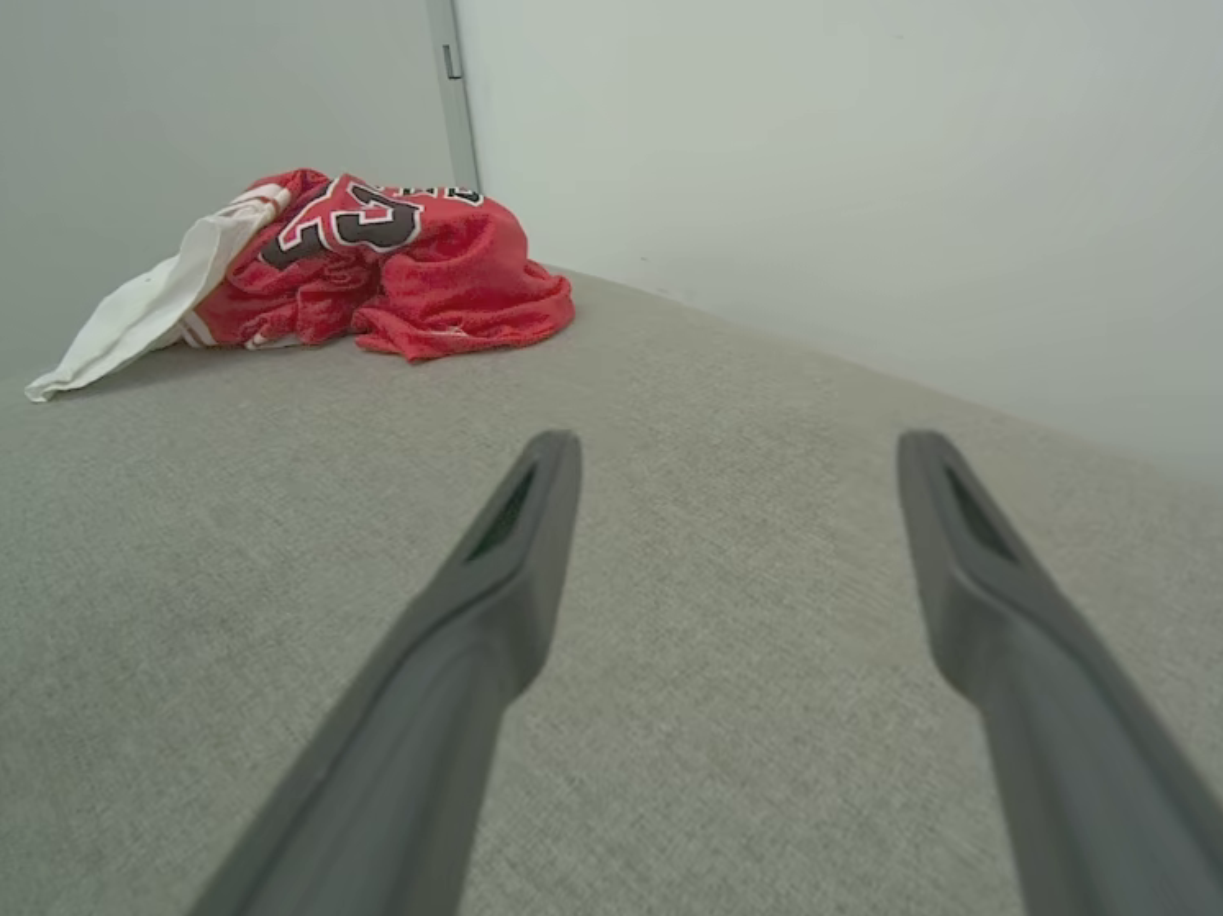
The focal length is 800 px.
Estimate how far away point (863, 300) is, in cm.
66.4
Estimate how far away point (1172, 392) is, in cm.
52.7
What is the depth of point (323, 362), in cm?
42.8
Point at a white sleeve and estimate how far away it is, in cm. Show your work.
Location: (131, 328)
Edge pixels: (44, 400), (287, 195)
Size in pixels = √((287 - 44)² + (400 - 195)²) = 318 px
True size ≈ 16.3 cm
Distance from the camera = focal length × true size / size in pixels = 800 × 16.3 / 318 = 41.0 cm
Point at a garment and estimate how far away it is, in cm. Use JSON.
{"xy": [328, 258], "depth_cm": 43.5}
